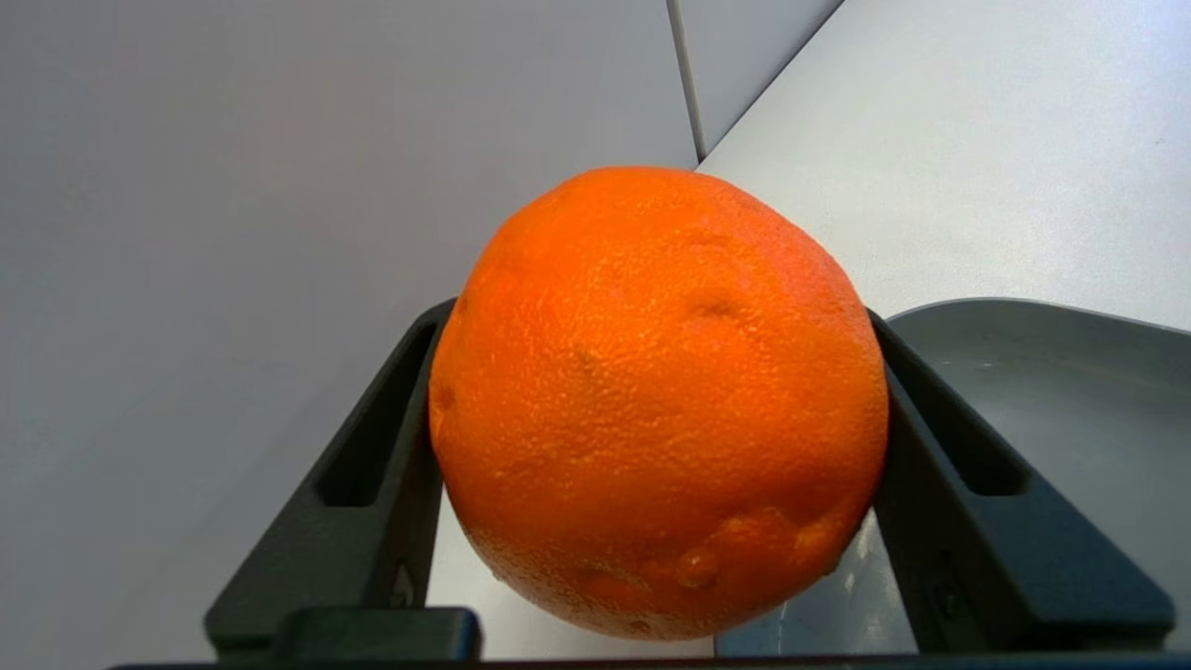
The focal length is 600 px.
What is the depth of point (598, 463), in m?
0.068
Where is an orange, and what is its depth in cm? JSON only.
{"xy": [659, 406], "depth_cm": 6.7}
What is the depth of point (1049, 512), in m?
0.071
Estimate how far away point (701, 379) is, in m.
0.068
